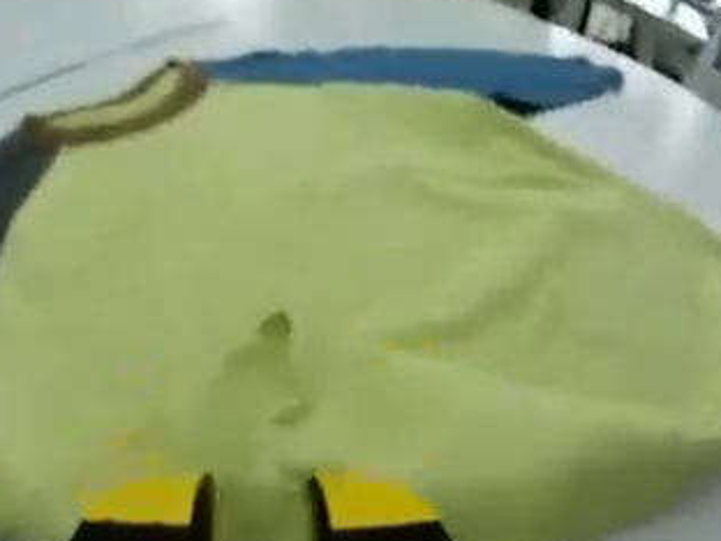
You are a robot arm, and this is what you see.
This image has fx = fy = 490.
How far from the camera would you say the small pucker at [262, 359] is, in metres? 0.157 metres
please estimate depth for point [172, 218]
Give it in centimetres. 20.0 centimetres
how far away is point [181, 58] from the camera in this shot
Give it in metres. 0.322 metres
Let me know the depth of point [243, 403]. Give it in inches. 5.7 inches
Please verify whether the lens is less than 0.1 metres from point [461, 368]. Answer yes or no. no
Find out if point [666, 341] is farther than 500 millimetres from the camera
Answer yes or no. no
